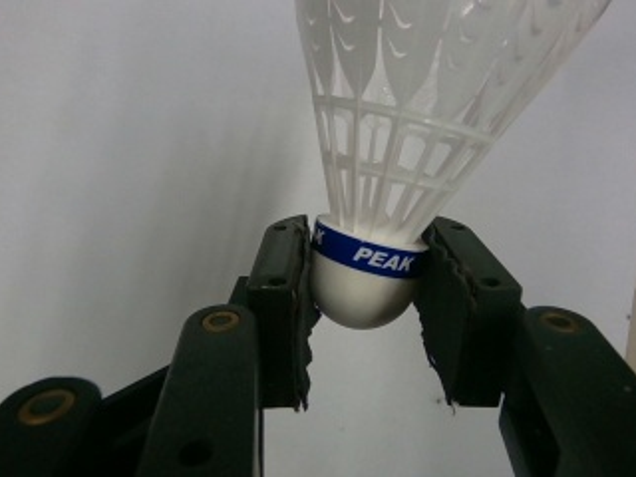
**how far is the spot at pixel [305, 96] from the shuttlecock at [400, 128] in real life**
0.170 metres

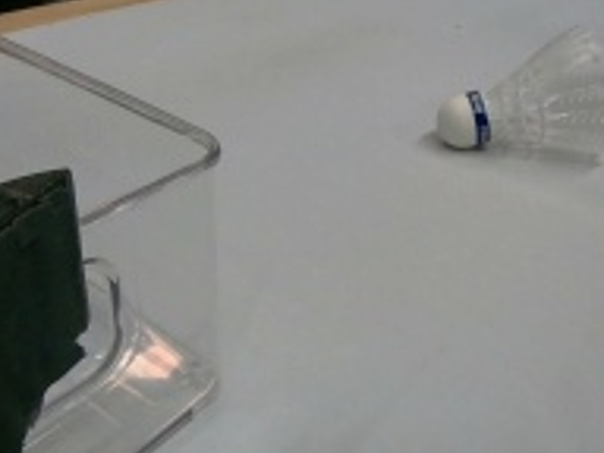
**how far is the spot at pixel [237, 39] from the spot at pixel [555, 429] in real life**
0.330 metres

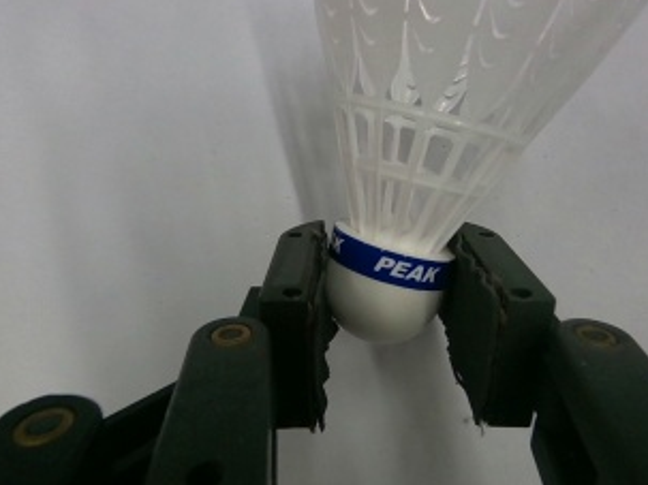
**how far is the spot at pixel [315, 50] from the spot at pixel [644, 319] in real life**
0.119 metres

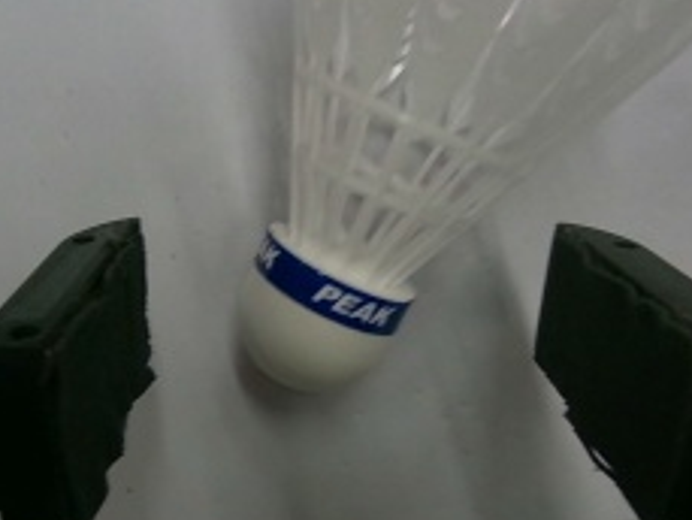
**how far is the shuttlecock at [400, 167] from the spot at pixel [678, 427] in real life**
0.043 metres

